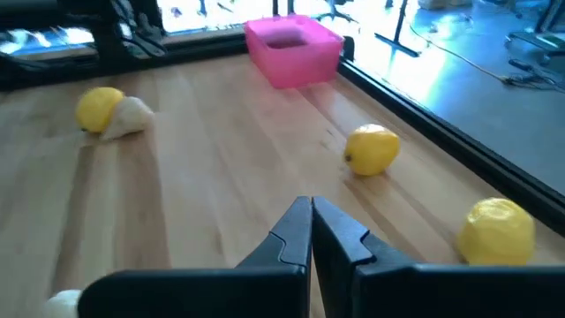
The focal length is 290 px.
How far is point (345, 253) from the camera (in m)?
0.064
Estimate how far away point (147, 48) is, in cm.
53.4
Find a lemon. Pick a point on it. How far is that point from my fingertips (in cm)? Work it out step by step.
Where the fingertips would meet: pixel (316, 209), depth ≈ 10.9 cm
Lemon: pixel (99, 101), depth ≈ 35.4 cm
Ahead = object depth − fingertip depth = 35.4 − 10.9 = 24.5 cm
Right of the fingertips ≈ -24.7 cm
Down from the fingertips ≈ -9.2 cm
Straight-line distance = √(ahead² + right² + down²) = √(24.5² + (-24.7)² + (-9.2)²) = 36.0 cm
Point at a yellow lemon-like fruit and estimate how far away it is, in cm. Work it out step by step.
Location: (372, 150)
Opposite edges: (351, 168), (388, 131)
Size in pixels = √((388 − 351)² + (168 − 131)²) = 52 px
Actual size ≈ 5.5 cm
Depth = focal length × actual size / size in pixels = 290 × 5.5 / 52 = 30.7 cm
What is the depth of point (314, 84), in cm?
48.1
